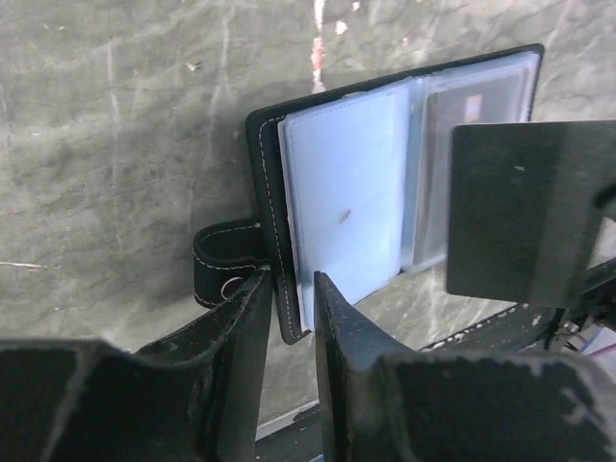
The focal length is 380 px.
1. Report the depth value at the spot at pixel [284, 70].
12.8 cm
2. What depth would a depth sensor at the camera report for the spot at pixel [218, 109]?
12.3 cm
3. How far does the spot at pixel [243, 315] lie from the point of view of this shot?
9.6 cm
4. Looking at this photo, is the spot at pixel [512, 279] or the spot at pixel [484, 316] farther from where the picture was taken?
the spot at pixel [484, 316]
